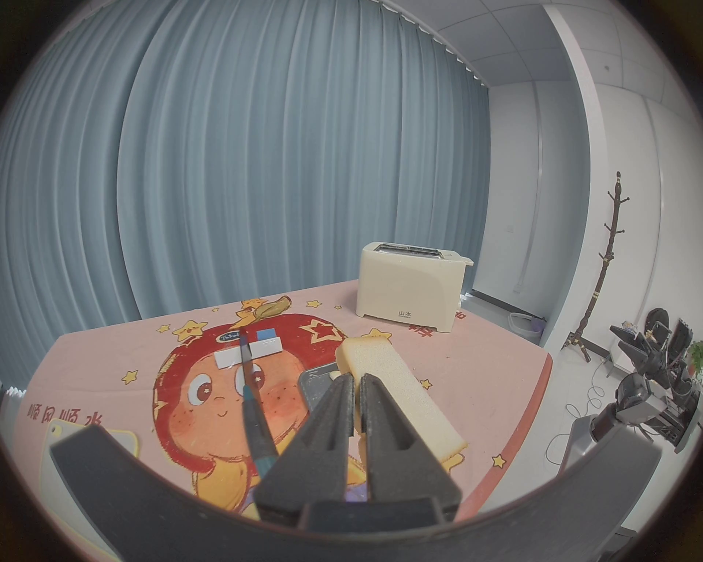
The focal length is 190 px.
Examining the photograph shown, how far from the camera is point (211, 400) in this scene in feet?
0.67

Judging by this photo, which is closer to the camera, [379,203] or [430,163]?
[379,203]

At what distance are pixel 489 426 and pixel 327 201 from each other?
112.1 centimetres

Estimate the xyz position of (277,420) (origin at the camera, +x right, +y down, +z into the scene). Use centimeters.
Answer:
(-9.4, 17.6, 20.0)

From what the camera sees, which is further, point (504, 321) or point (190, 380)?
point (504, 321)

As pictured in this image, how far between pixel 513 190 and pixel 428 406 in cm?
268.2

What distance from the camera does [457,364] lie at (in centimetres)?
29.9

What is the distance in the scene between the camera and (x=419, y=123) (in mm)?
1146

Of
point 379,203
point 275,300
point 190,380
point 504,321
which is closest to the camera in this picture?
point 190,380

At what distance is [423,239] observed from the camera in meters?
1.56

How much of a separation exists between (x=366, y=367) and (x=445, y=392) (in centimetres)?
24.4

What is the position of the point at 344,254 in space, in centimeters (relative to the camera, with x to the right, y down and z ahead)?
(-4.6, -17.2, 122.3)

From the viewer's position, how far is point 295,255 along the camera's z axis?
1.04 m

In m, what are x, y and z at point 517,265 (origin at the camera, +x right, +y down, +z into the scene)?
(1.998, -0.196, 1.859)

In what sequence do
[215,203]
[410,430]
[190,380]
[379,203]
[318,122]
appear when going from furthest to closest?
[379,203], [318,122], [215,203], [190,380], [410,430]

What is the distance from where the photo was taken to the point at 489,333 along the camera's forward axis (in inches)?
15.11

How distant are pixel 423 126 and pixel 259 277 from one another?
62.92 inches

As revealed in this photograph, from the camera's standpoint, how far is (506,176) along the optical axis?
5.519 ft

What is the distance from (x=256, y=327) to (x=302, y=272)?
0.74m

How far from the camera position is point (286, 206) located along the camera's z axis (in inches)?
36.01

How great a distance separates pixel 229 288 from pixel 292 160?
2.418ft

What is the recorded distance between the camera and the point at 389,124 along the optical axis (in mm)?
1046

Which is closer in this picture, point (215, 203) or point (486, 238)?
point (215, 203)
